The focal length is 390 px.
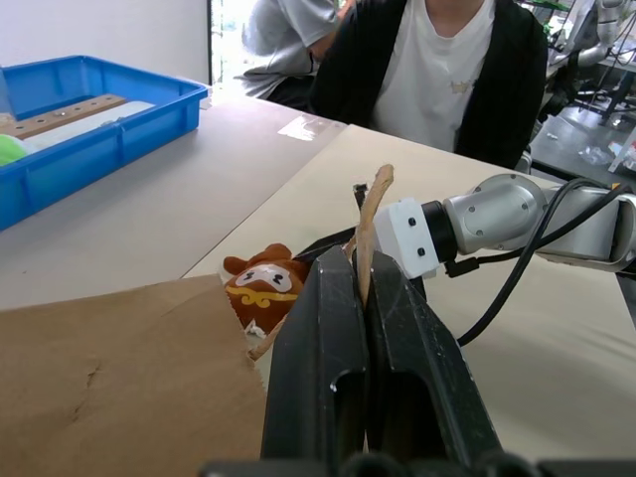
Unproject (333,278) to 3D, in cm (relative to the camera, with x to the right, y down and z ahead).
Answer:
(0.3, 0.8, 7.5)

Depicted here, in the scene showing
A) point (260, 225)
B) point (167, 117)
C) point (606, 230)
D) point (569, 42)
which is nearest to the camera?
point (606, 230)

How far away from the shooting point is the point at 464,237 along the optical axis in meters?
0.277

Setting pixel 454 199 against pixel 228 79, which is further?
pixel 228 79

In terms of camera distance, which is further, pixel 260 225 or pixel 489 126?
pixel 489 126

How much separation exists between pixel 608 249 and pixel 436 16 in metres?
0.724

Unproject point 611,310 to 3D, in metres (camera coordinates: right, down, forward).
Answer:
(0.290, 0.070, 0.378)

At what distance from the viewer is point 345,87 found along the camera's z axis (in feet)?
3.004

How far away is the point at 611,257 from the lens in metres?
0.264

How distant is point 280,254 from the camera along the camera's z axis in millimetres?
334

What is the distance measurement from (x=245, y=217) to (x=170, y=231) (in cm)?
8.0

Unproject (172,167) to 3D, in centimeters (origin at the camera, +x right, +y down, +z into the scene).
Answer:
(-18.2, -9.1, 49.8)

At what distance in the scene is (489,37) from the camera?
81.4 centimetres

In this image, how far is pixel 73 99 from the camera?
614 millimetres

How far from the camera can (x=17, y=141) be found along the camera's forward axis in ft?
1.265

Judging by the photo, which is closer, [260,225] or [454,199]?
[454,199]

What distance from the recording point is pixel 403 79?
868 millimetres

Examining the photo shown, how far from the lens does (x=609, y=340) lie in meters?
0.346

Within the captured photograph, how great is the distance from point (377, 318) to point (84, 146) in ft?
1.427

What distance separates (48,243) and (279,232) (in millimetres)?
215

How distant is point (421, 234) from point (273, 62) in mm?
1292

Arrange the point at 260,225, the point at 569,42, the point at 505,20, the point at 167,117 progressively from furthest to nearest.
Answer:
the point at 569,42
the point at 505,20
the point at 167,117
the point at 260,225

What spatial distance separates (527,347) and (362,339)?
0.322 meters
